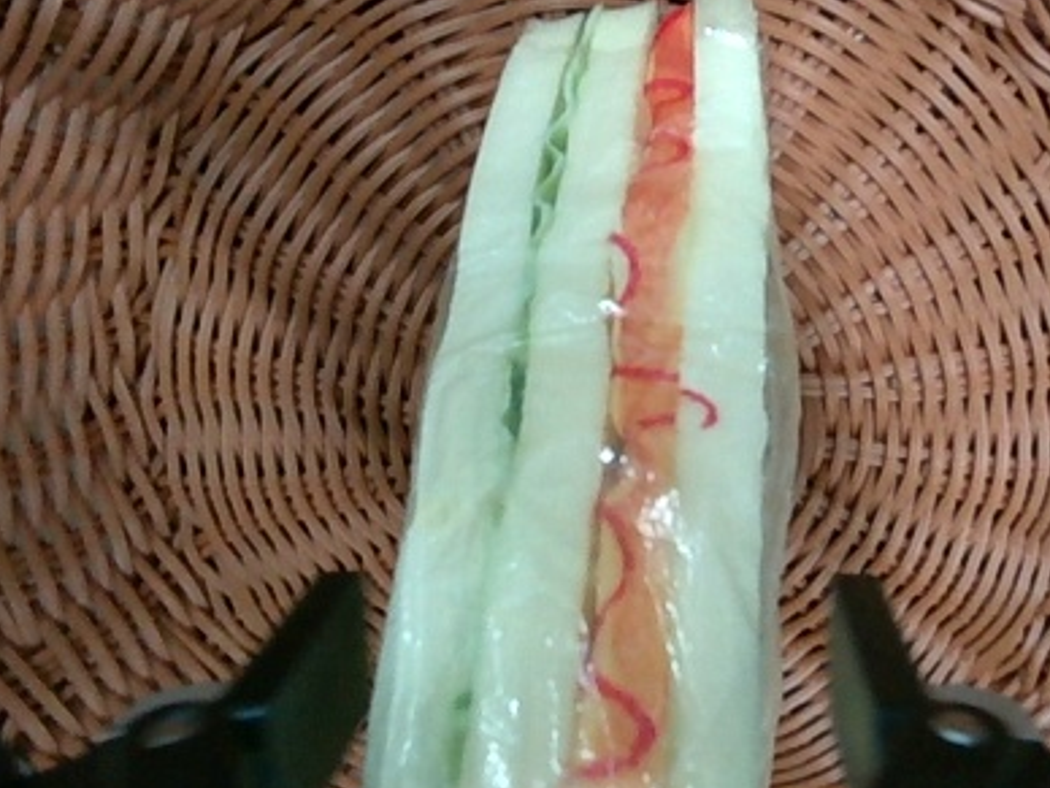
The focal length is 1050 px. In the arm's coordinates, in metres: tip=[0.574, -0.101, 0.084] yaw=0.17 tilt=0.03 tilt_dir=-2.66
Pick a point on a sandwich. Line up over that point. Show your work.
Sandwich: at (604, 477)
Going straight down, the gripper lands at: (606, 610)
Gap right in the image ≈ 0.002 m
Gap up in the image ≈ 0.029 m
Image right, in the arm's axes = (cos(yaw), sin(yaw)) = (cos(0.17), sin(0.17)) = (0.986, 0.169)
Image up, in the arm's axes = (-sin(yaw), cos(yaw)) = (-0.169, 0.986)
Move = gap right · image right + gap up · image up = 0.002 · (0.986, 0.169) + 0.029 · (-0.169, 0.986) = (-0.003, 0.029) m
Goal = tip + move = (0.574, -0.101) + (-0.003, 0.029) = (0.571, -0.072) m
Length of the move = √((-0.003)² + 0.029²) = 0.029 m
Lined up before moving (within 0.02 m)? 0.029 ≥ 0.02, so no
